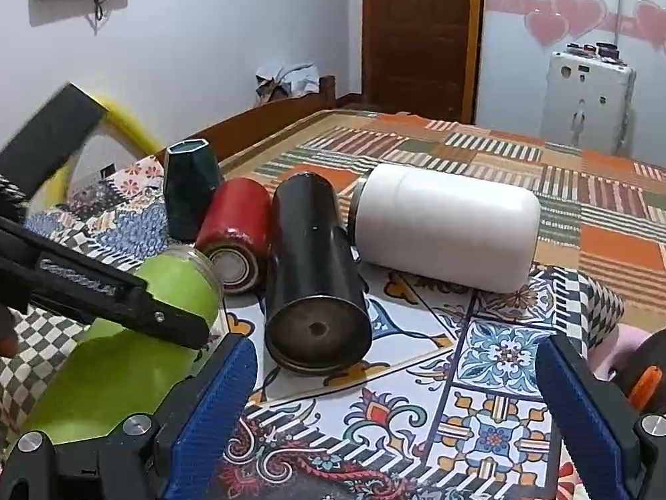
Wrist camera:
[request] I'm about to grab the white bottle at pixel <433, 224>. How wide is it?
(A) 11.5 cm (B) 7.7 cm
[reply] B
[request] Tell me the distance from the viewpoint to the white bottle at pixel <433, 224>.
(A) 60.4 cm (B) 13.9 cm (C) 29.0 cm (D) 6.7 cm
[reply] C
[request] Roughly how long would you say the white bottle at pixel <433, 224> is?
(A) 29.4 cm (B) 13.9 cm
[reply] B
